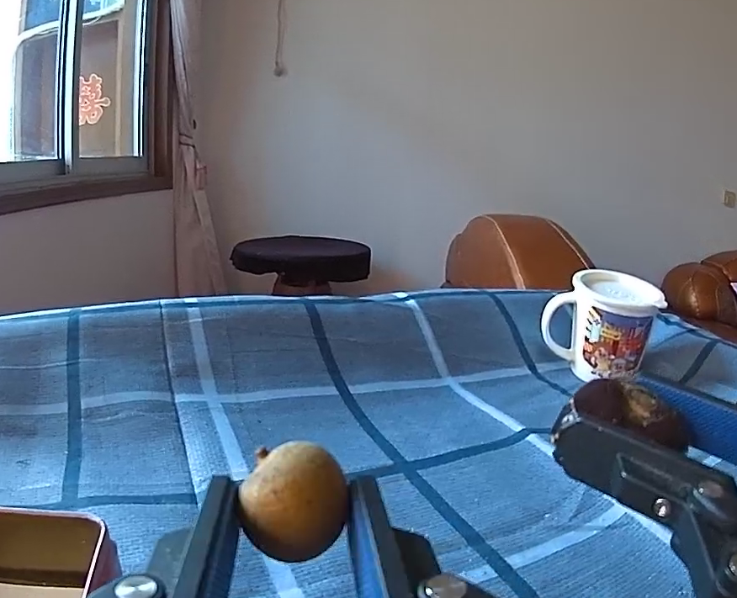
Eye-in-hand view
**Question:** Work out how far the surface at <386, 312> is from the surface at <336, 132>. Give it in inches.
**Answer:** 84.4 inches

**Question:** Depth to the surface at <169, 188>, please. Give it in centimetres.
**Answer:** 223.0 centimetres

